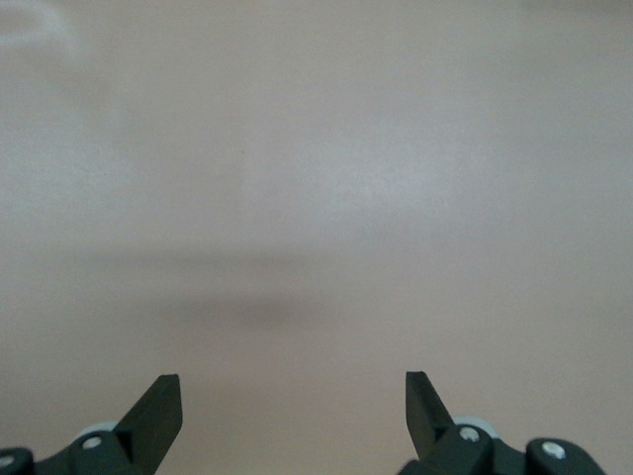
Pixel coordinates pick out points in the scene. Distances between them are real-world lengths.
The spot at (593, 120) and the spot at (62, 294) are 908 mm apart.
From where the picture was taken, the spot at (593, 208) is about 608 mm away.
The camera sees the spot at (593, 120) at a depth of 596 mm.
The distance from the spot at (490, 443) to the spot at (72, 45) is 759 mm.
The depth of the spot at (134, 253) is 630 mm.
Seen from the camera, the spot at (72, 45) lies at a depth of 603 mm.
